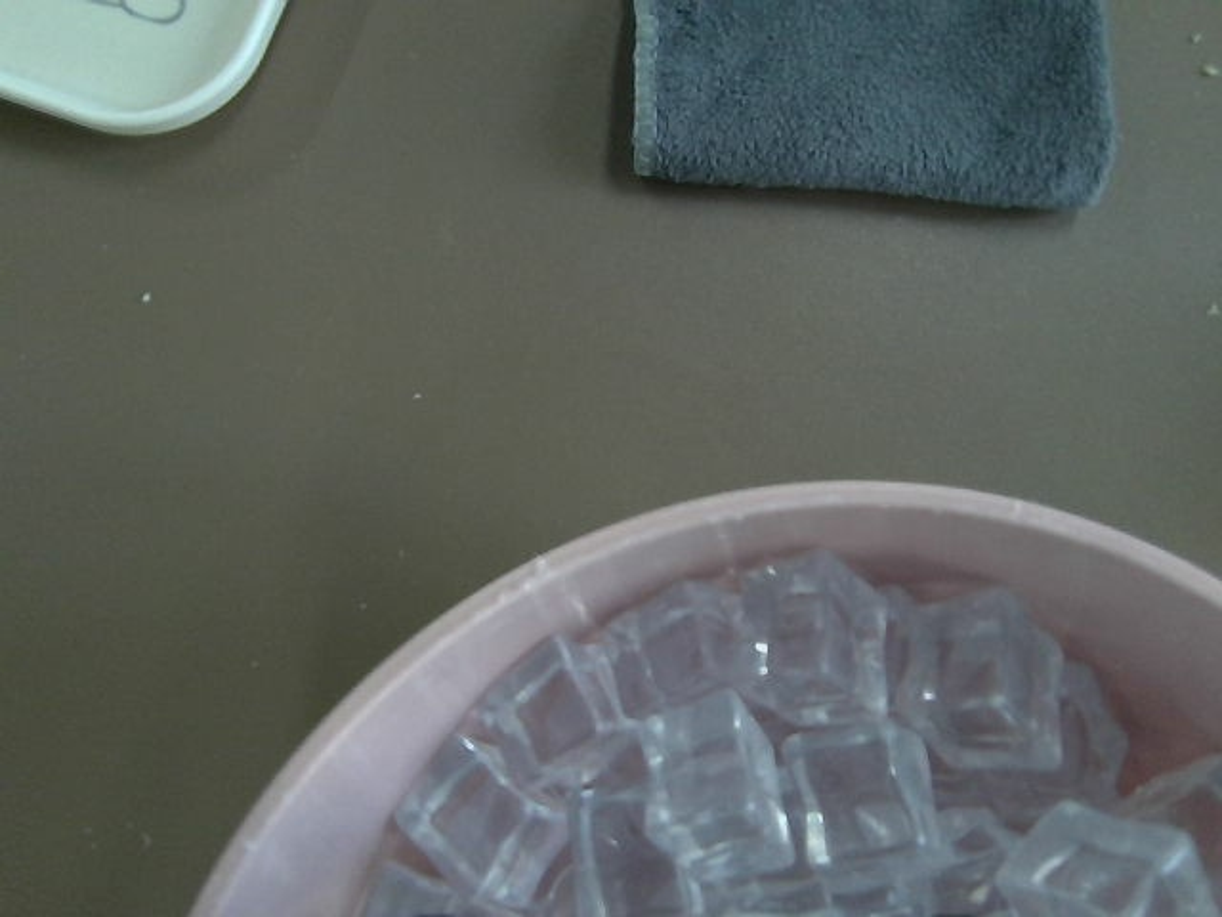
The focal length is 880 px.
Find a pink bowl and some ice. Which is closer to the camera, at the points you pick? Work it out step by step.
Pink bowl: at (1131, 610), depth ≈ 13.3 cm
Ice: at (816, 619), depth ≈ 15.7 cm
Compare the depths: 13.3 < 15.7
Closer to the camera: pink bowl
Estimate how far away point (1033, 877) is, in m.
0.151
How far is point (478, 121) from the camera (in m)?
0.238
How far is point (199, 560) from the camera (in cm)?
22.1
